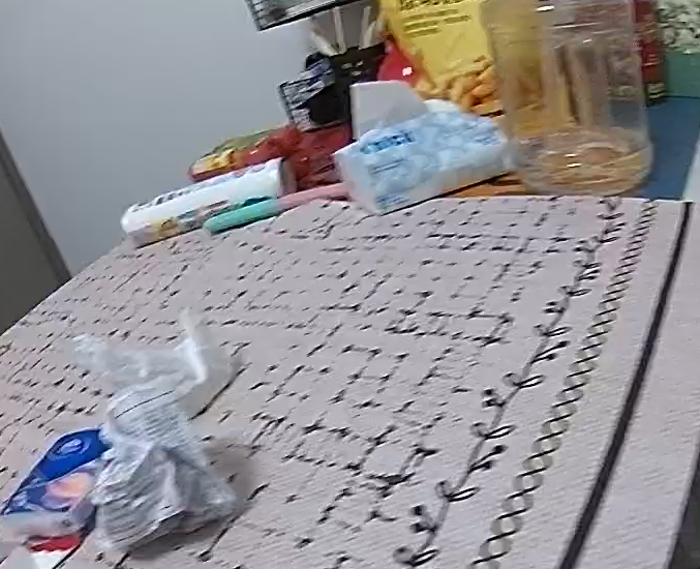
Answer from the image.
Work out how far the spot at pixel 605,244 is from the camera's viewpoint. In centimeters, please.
41.0

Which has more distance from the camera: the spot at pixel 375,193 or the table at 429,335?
spot at pixel 375,193

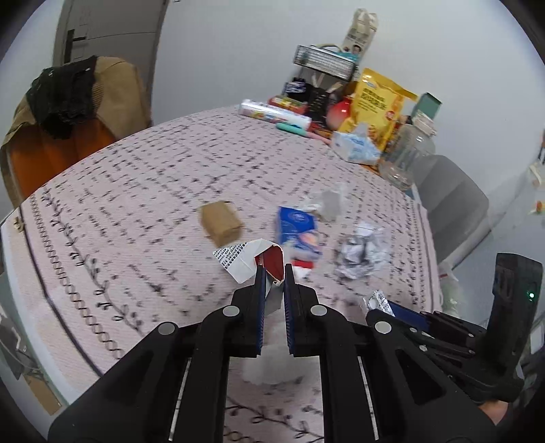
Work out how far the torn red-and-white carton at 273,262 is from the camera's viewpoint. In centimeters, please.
13.5

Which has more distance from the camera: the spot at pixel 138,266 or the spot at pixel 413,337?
spot at pixel 138,266

